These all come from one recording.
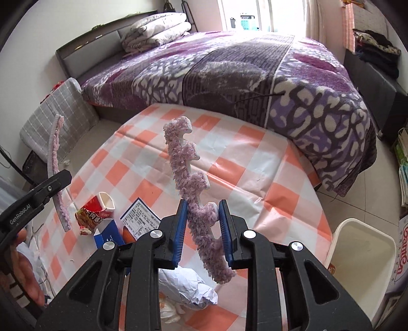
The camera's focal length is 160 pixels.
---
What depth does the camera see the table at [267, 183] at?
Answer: about 25.1 centimeters
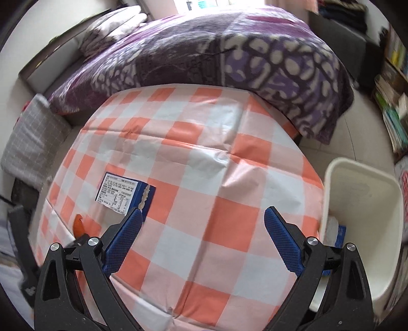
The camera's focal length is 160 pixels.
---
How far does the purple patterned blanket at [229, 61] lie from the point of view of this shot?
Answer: about 28.5 centimeters
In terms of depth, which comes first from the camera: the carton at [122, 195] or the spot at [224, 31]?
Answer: the carton at [122, 195]
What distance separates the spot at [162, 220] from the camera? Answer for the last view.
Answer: about 19.6 centimeters
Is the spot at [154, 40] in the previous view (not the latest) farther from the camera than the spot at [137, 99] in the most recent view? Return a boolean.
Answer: true
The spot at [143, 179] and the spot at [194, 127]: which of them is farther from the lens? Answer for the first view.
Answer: the spot at [194, 127]
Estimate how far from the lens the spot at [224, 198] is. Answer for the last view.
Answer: about 18.8 centimeters
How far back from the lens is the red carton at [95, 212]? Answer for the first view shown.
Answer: about 22.9 centimeters
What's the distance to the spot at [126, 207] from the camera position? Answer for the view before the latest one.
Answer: about 27.2 centimeters
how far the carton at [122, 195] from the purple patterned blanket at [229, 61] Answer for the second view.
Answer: about 33.3 centimeters
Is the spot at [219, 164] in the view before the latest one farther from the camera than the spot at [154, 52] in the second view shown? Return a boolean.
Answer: false
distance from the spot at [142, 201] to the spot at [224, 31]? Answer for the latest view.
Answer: about 41.9 centimeters
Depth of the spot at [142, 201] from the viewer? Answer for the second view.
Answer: about 20.7 centimeters
